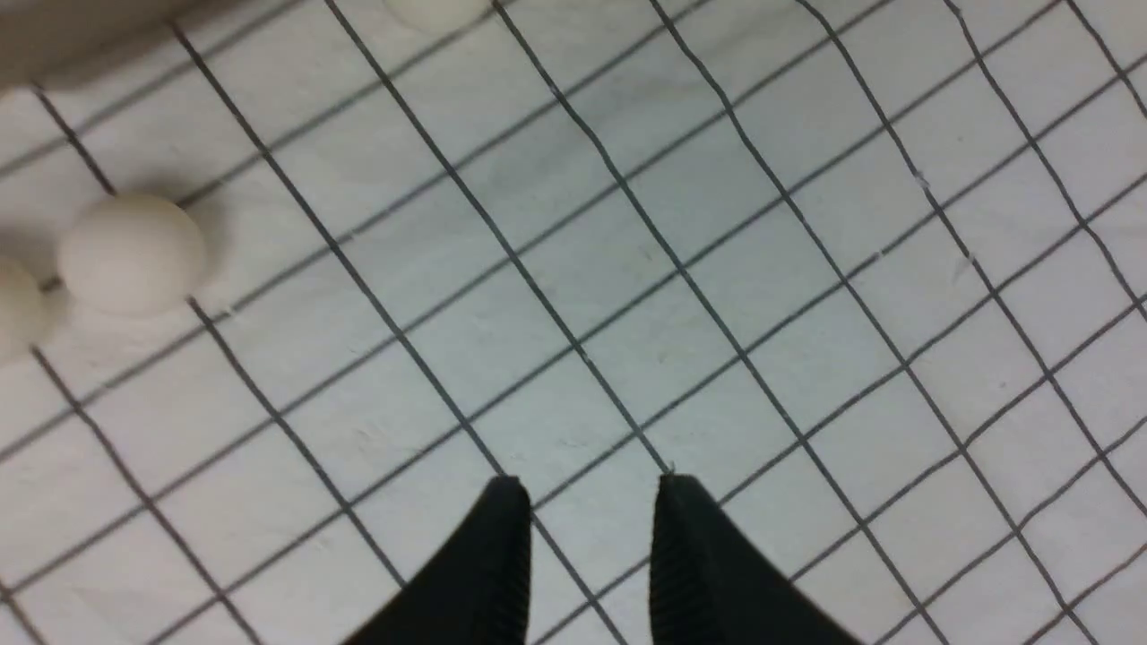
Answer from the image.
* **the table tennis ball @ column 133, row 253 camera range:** 23.5cm
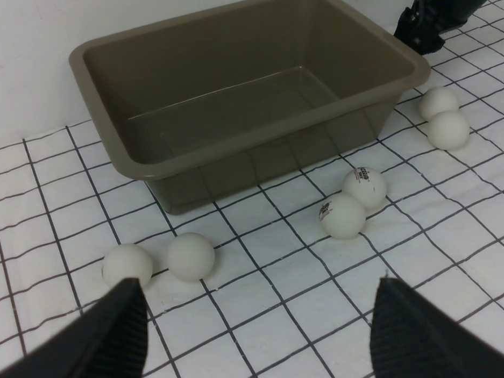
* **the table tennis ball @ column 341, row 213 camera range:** 40.6cm
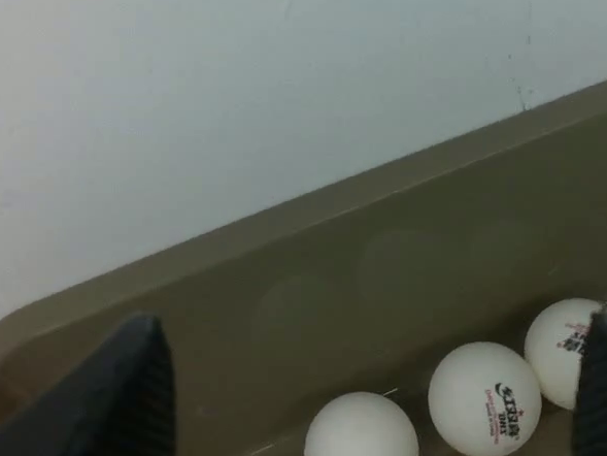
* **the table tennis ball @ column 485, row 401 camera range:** 31.0cm
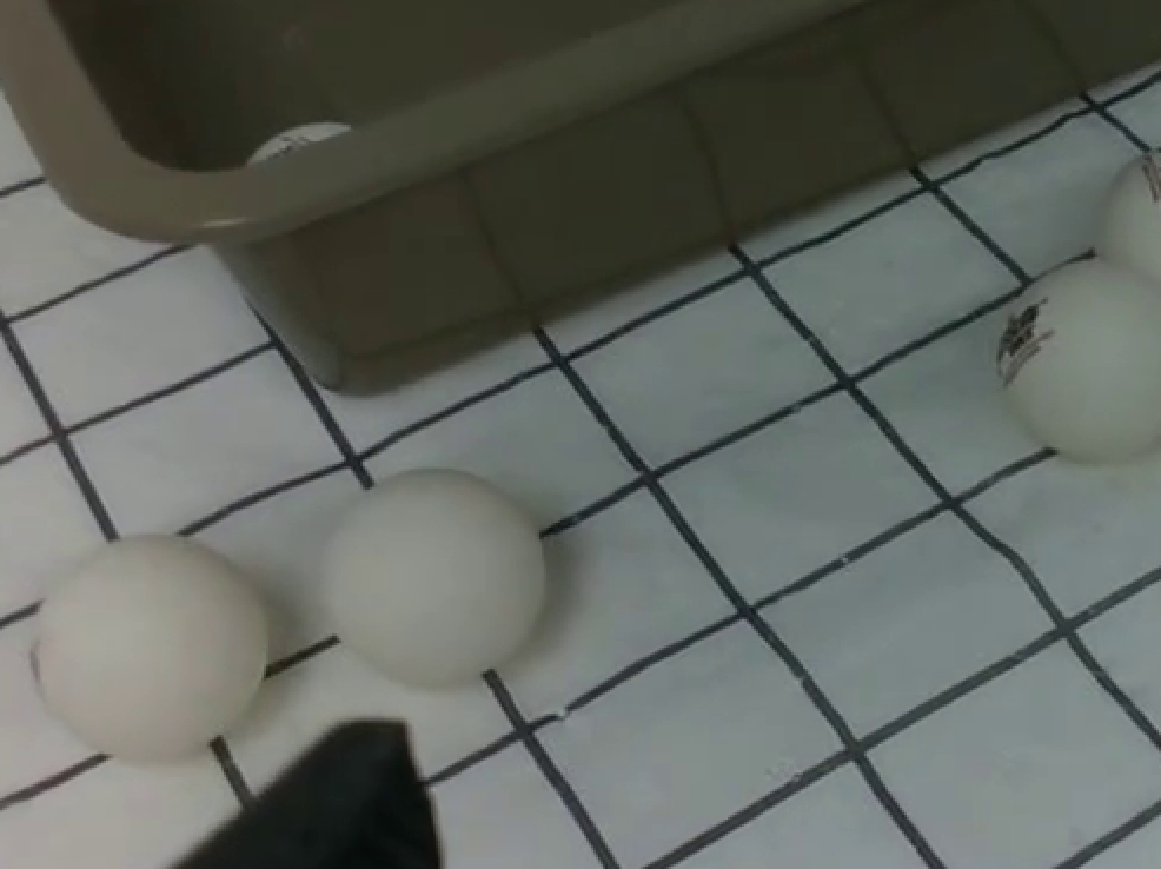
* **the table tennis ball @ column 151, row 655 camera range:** 37.1cm
